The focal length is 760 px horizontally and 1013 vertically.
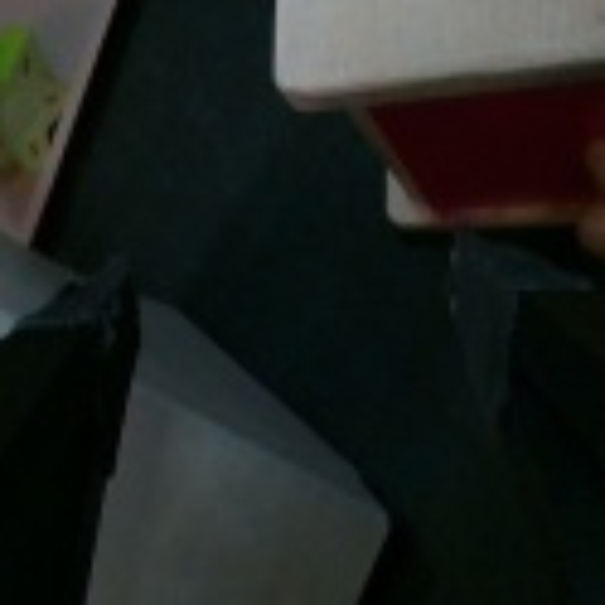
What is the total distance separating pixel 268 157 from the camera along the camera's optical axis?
282mm

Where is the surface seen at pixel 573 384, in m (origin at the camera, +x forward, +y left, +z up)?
(0.105, -0.036, -0.008)

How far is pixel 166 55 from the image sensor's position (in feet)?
0.999

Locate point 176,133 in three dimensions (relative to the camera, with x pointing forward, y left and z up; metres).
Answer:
(0.299, 0.050, 0.051)

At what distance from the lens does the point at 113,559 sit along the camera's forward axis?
0.186m

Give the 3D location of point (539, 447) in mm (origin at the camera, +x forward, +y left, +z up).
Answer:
(123, -37, -17)

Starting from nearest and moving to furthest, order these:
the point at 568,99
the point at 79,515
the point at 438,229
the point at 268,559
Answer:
1. the point at 79,515
2. the point at 568,99
3. the point at 268,559
4. the point at 438,229

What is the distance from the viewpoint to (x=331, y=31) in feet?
0.530

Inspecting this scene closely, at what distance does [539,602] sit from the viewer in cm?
23.4

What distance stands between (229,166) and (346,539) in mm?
117

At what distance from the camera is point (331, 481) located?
22.2 centimetres

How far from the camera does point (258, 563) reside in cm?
20.8

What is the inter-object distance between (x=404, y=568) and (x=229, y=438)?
0.082 metres

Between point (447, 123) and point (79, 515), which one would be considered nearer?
point (79, 515)

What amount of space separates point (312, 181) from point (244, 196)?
0.027m

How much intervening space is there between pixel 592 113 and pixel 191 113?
0.550 feet

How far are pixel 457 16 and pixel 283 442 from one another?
107 millimetres

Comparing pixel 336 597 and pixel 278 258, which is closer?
pixel 336 597

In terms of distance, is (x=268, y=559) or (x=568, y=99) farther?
(x=268, y=559)

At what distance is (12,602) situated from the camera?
0.357ft

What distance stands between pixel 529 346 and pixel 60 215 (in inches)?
9.50

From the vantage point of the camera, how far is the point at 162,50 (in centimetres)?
30.6

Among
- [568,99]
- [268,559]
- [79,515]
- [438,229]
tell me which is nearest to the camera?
[79,515]
